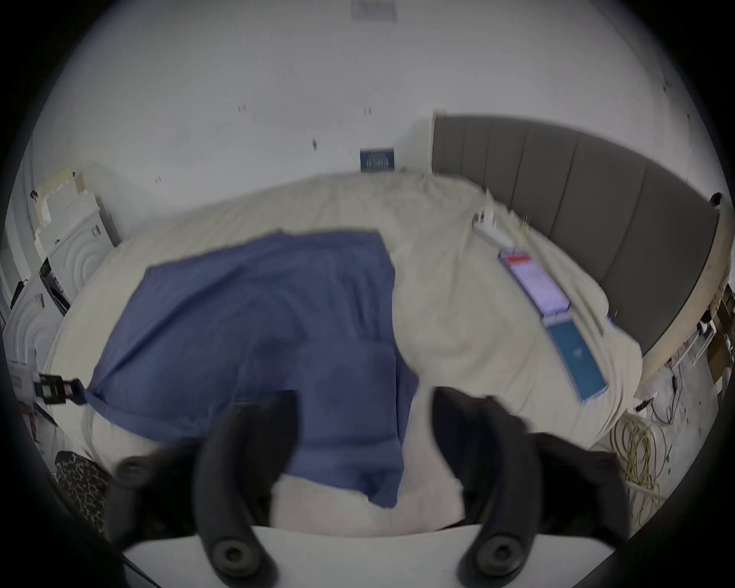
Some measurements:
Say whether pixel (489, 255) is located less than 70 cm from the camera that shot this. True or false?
true
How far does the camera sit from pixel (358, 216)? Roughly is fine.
52 cm
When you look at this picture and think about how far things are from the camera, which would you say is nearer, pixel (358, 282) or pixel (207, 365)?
pixel (207, 365)
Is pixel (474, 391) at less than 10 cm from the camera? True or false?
false
